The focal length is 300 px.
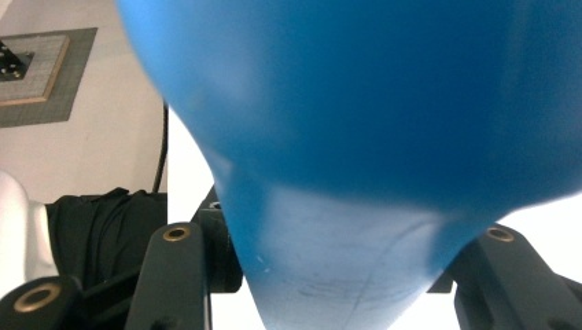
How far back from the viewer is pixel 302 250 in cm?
6.0

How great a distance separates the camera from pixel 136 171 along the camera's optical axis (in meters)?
1.033

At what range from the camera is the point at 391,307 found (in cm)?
8.0

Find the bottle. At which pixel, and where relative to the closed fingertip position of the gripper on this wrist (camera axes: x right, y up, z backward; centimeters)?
(357, 138), offset (0.1, 1.0, 7.0)

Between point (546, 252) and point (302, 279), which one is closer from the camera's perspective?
point (302, 279)

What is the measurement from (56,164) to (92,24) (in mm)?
831

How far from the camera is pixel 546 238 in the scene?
0.827ft

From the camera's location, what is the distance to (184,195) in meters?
0.279

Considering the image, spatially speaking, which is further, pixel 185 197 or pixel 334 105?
pixel 185 197

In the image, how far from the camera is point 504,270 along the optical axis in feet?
0.198

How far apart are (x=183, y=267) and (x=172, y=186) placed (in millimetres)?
241

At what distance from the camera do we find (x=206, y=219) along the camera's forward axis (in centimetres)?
8.0

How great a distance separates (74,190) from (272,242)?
119.3 centimetres

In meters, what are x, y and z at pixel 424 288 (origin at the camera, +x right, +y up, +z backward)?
(0.034, -0.031, -0.075)

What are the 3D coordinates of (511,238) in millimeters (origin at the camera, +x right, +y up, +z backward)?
(52, -17, -70)

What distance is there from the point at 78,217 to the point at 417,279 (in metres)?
0.442

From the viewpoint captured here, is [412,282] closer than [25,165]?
Yes

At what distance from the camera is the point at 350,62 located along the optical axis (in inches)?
1.46
